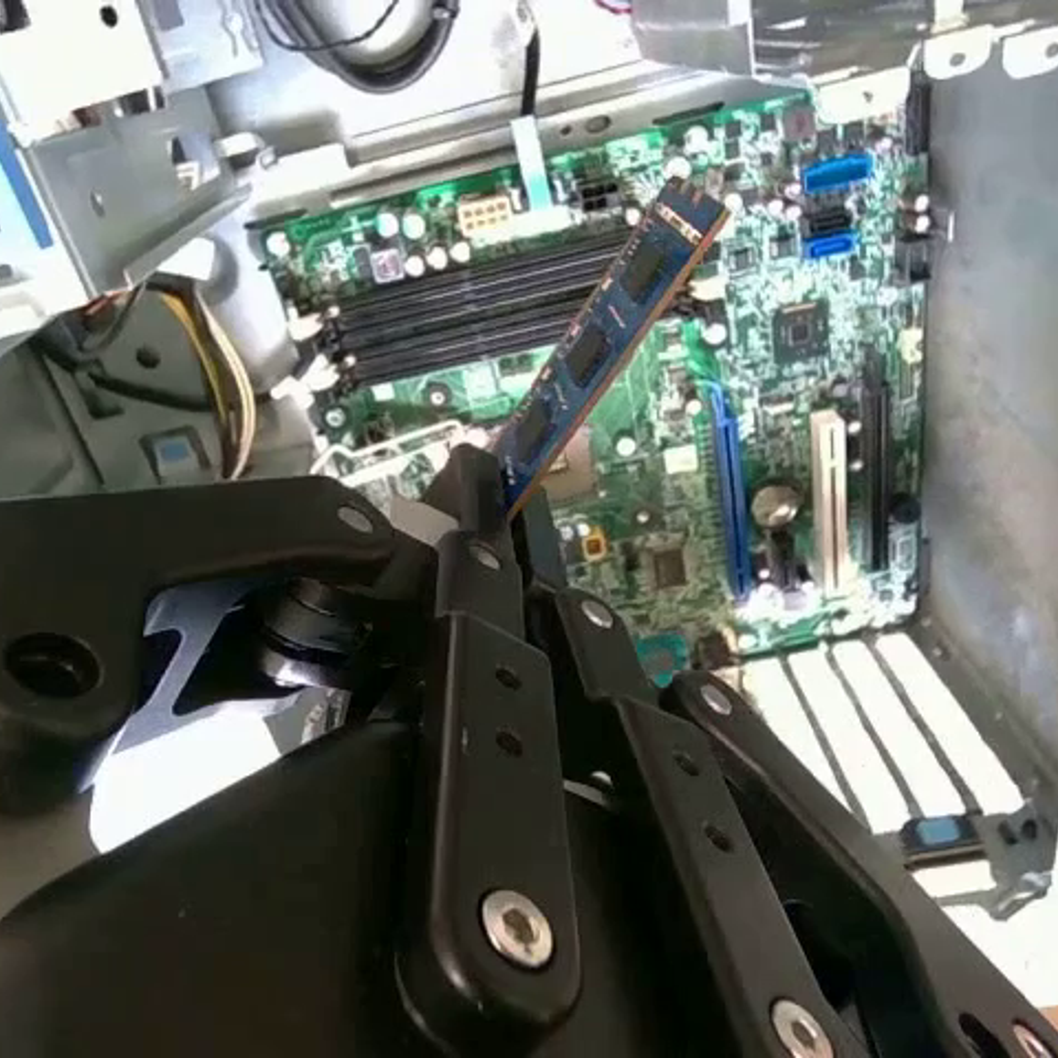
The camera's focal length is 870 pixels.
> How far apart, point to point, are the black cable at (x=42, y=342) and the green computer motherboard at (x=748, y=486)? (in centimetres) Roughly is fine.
30 centimetres.
